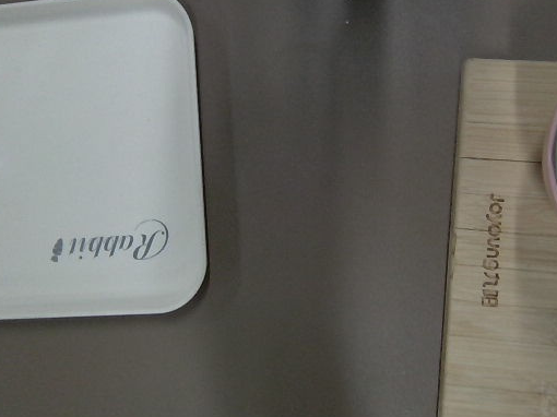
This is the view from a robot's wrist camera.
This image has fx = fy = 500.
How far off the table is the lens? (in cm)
33.9
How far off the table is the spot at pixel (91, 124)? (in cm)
0.0
